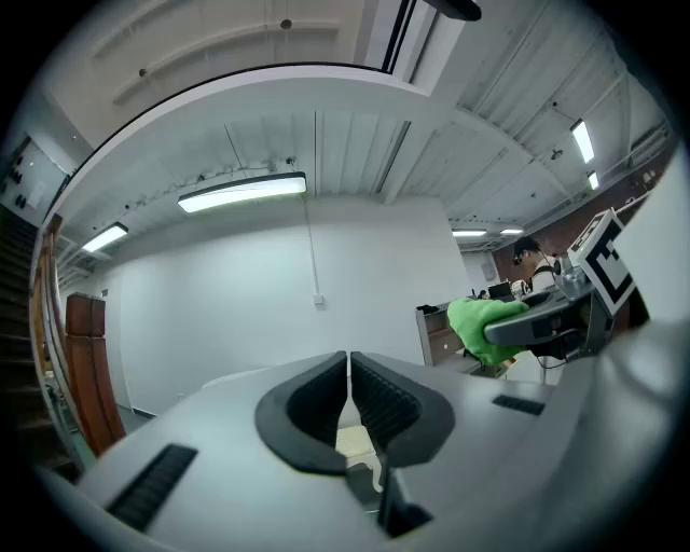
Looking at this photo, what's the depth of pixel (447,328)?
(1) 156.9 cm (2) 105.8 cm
1

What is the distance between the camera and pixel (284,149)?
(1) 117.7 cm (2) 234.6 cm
1

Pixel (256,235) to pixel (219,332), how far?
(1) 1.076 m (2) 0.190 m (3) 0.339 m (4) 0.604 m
1

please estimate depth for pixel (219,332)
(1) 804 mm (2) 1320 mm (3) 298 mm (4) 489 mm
2

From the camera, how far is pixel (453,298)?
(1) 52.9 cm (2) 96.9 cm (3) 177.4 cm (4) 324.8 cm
3

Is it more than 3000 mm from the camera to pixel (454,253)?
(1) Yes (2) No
2

